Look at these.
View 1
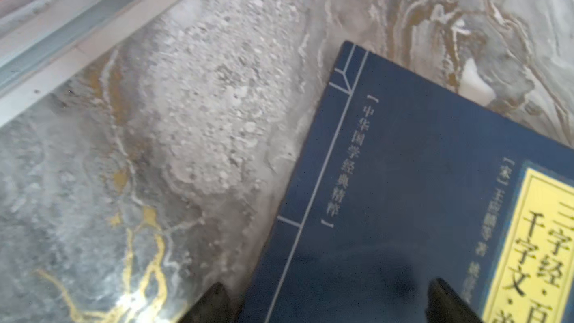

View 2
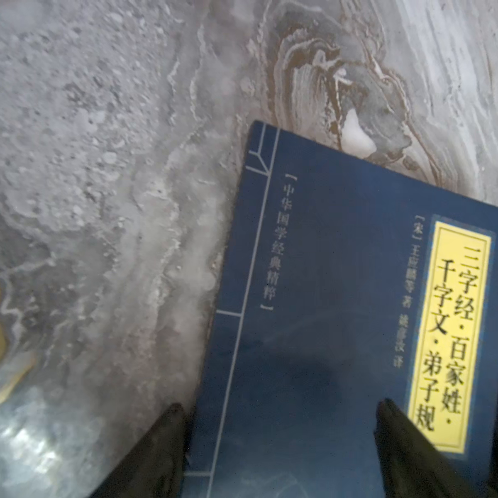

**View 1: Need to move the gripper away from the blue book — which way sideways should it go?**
left

